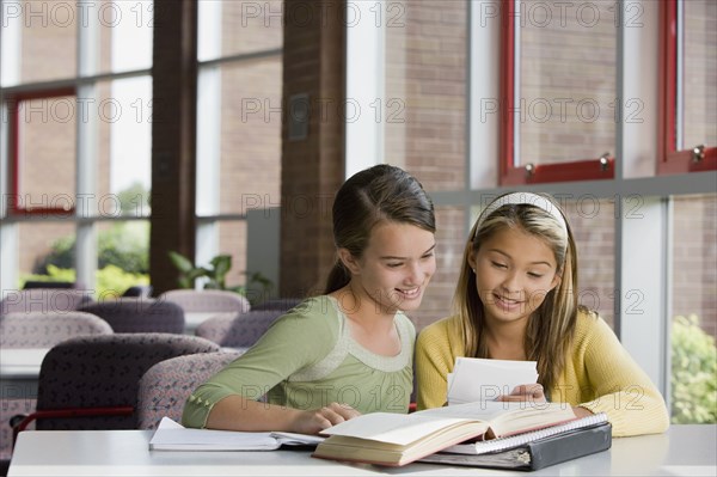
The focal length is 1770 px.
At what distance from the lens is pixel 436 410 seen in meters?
2.76

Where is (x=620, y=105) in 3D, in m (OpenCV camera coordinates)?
(1.01, -0.51, 6.81)

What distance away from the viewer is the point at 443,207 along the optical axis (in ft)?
29.2

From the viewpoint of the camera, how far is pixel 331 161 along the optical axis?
9.94 metres

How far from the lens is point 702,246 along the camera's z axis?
643 centimetres

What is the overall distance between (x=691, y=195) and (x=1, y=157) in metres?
10.9

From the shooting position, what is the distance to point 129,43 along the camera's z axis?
51.2ft

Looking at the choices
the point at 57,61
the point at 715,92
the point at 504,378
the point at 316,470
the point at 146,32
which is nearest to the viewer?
the point at 316,470

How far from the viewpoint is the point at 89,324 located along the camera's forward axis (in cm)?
622

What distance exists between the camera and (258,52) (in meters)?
12.5

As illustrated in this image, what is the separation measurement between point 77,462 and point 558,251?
121cm

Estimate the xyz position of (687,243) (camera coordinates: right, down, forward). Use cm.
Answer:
(123, 2, 661)

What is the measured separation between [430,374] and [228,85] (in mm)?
10061

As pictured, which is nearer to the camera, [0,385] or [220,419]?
[220,419]

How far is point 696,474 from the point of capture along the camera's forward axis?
2.55 metres

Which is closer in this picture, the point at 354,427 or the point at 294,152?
the point at 354,427

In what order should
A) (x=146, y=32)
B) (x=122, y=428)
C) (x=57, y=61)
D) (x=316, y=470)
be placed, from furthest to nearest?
(x=57, y=61)
(x=146, y=32)
(x=122, y=428)
(x=316, y=470)

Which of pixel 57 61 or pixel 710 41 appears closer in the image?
pixel 710 41

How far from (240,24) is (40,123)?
741 cm

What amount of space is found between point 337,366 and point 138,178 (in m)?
14.2

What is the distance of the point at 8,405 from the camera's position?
528cm

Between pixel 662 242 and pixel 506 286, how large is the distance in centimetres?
354

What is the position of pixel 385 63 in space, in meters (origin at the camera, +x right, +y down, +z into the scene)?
(0.15, -0.96, 9.75)
